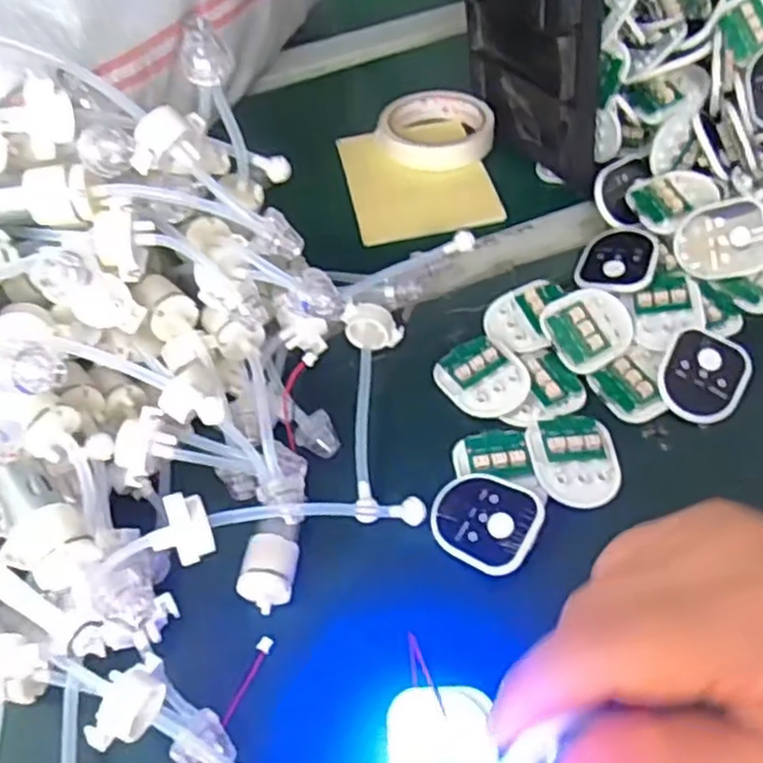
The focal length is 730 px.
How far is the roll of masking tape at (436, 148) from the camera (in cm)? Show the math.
Edge pixels: (374, 131), (494, 130)
True size: about 10.0 cm
Size in pixels = sqrt((494 - 374)^2 + (131 - 130)^2) = 120 px
Distance = focal length * true size / size in pixels = 730 * 10.0 / 120 = 60.8 cm
